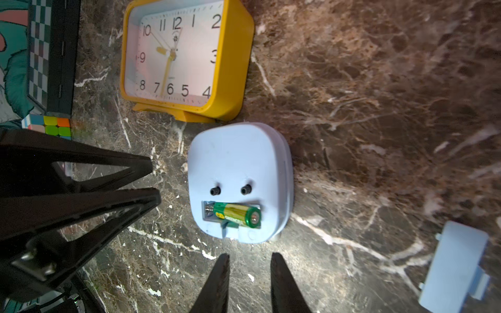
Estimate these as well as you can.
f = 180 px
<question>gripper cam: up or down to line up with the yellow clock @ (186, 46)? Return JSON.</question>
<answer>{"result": "up"}</answer>
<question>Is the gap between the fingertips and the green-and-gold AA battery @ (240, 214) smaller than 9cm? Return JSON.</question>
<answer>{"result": true}</answer>
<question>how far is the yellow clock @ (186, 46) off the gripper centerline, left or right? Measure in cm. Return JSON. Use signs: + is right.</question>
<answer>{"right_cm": -6.1}</answer>
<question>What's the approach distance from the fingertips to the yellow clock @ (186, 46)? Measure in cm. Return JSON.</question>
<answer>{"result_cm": 13.6}</answer>
